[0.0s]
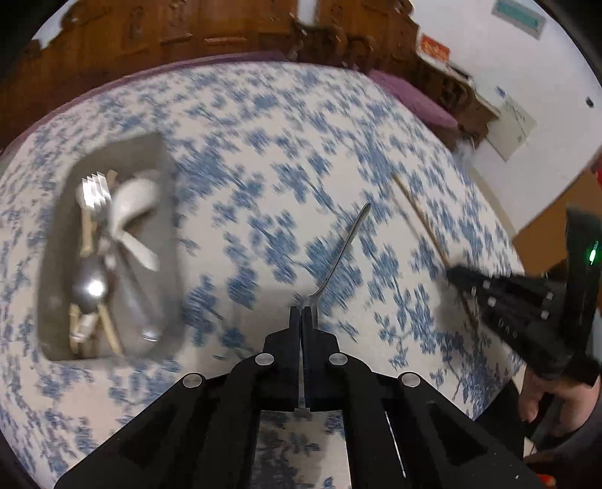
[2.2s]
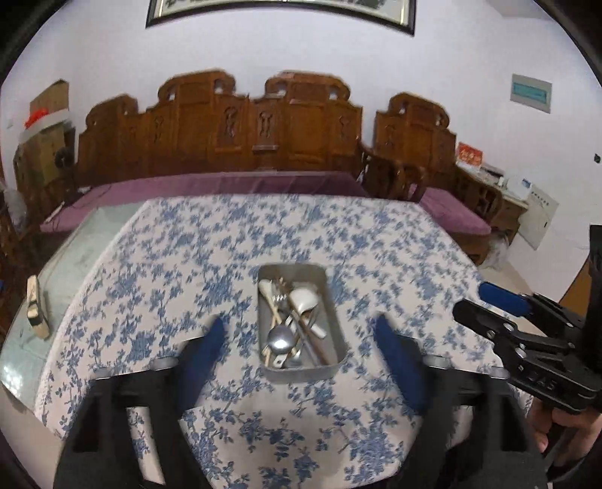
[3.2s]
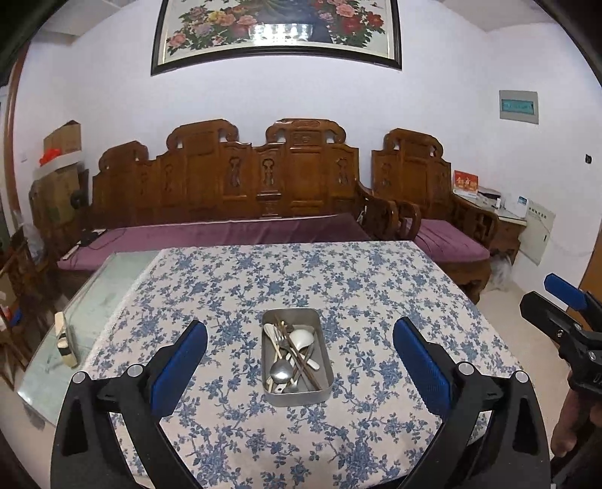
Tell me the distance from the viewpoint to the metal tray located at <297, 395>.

331 millimeters

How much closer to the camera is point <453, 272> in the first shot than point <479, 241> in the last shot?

1025 millimeters

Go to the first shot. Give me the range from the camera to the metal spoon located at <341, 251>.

211 millimeters

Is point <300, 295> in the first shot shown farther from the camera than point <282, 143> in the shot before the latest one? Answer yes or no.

no

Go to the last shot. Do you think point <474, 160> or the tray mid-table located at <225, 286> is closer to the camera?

the tray mid-table located at <225, 286>

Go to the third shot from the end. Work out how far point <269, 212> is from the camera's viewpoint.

217 millimeters

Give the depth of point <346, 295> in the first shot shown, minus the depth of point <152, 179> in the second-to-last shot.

-1001 millimeters

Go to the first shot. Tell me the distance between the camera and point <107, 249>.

151 millimeters

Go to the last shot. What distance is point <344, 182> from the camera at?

1469 millimeters

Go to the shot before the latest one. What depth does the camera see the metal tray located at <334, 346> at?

354 millimeters

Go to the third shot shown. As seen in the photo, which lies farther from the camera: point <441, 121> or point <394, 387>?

point <441, 121>

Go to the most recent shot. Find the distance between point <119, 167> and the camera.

1273 millimeters

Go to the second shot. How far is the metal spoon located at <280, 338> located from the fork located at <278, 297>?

85 millimeters

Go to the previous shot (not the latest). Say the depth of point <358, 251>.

569 millimeters

